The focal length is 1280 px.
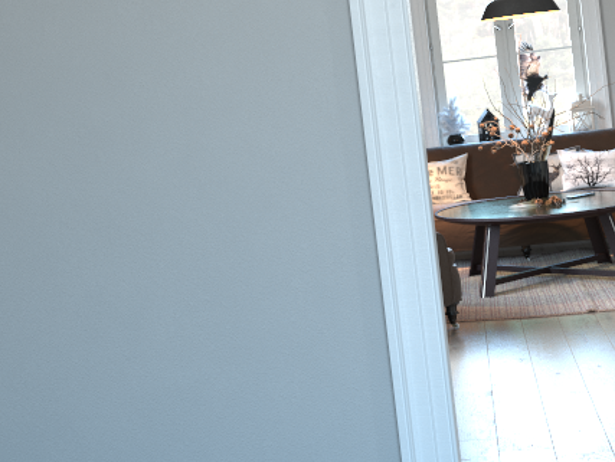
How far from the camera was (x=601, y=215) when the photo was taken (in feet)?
25.6

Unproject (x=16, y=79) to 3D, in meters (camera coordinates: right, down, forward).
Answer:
(-0.74, -0.39, 3.19)

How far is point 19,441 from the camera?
130 inches

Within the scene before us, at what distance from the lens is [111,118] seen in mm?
3177

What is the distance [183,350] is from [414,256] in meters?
0.62

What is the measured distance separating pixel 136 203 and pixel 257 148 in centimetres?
34

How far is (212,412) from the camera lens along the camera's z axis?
3236mm

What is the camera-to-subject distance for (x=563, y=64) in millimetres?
10132

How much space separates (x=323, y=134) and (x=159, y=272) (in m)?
0.54

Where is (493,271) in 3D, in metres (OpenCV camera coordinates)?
(1.10, 0.23, 7.80)

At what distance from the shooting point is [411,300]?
313 centimetres

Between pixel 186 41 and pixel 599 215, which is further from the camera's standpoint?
pixel 599 215

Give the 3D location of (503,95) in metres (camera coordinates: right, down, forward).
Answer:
(1.53, -1.07, 10.21)

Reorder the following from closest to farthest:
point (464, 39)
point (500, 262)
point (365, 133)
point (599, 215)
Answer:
point (365, 133), point (599, 215), point (500, 262), point (464, 39)

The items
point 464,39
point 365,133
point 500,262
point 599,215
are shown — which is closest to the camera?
point 365,133

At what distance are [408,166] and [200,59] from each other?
0.57 meters

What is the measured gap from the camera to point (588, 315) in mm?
6997

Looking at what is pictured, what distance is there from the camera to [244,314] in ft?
10.5

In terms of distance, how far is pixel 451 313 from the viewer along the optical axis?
6.98m

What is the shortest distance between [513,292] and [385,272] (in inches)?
192

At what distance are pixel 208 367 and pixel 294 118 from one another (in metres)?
0.66

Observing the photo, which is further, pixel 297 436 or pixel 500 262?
pixel 500 262
